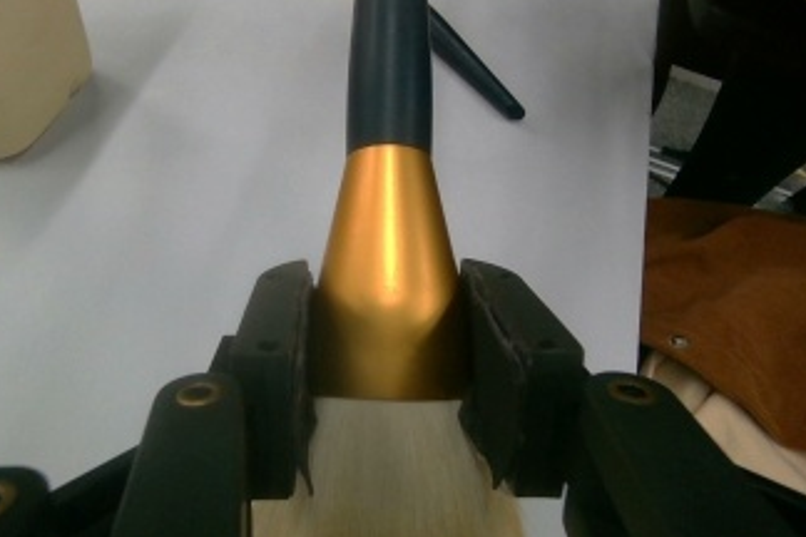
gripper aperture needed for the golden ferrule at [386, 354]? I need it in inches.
I'd estimate 0.8 inches.

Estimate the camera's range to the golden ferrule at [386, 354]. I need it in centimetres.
The golden ferrule at [386, 354] sits about 7.9 centimetres away.

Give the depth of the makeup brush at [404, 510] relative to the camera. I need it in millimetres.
The makeup brush at [404, 510] sits about 74 millimetres away.

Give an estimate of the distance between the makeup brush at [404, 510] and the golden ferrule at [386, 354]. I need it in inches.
About 0.8 inches, straight-line.

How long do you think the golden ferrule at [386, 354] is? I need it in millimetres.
Roughly 40 millimetres at its longest.

